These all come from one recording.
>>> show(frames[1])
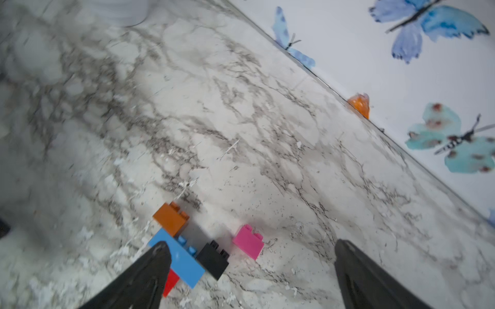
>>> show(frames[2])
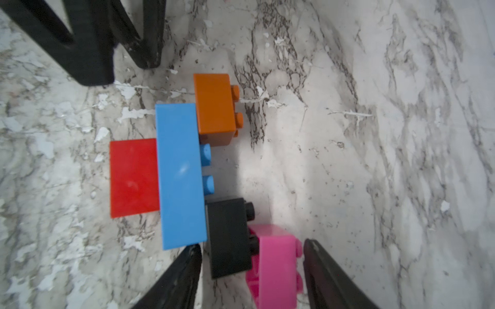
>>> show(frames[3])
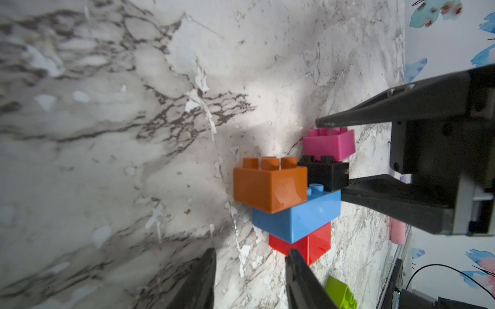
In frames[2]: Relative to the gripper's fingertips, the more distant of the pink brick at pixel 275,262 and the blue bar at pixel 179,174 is the blue bar.
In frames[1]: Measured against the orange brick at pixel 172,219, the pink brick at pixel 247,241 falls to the right in the image.
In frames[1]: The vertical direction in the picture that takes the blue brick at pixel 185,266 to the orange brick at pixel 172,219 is up.
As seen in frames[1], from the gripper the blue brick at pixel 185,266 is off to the left.
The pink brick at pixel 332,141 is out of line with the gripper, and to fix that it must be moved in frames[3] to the left.
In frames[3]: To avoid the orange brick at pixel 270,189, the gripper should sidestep left.
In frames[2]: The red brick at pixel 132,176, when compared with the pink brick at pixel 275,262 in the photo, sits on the left.
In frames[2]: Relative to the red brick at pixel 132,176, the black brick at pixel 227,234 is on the right in the image.
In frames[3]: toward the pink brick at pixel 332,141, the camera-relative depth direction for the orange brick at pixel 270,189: farther
